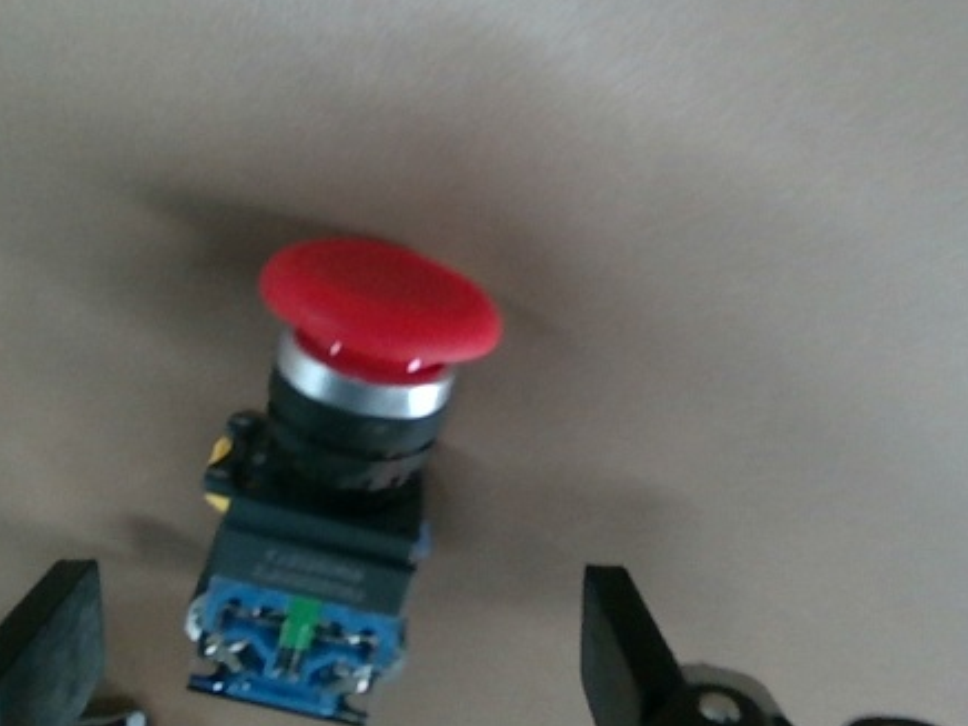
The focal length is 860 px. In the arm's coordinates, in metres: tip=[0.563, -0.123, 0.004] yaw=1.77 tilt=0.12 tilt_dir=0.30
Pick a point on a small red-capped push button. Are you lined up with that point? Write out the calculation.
Small red-capped push button: pixel (374, 309)
Where the gripper would land: (350, 591)
Error right in the picture ≈ 0.006 m
Error up in the picture ≈ 0.060 m
Picture right, in the arm's axes = (cos(yaw), sin(yaw)) = (cos(1.77), sin(1.77)) = (-0.198, 0.980)
Picture up, in the arm's axes = (-sin(yaw), cos(yaw)) = (-0.980, -0.198)
Move = error right × picture right + error up × picture up = 0.006 × (-0.198, 0.980) + 0.060 × (-0.980, -0.198) = (-0.060, -0.006) m
New position = tip + move = (0.563, -0.123) + (-0.060, -0.006) = (0.503, -0.129) m
Length of the move = √((-0.060)² + (-0.006)²) = 0.060 m
Lined up (within 0.02 m)? 0.060 ≥ 0.02, so no
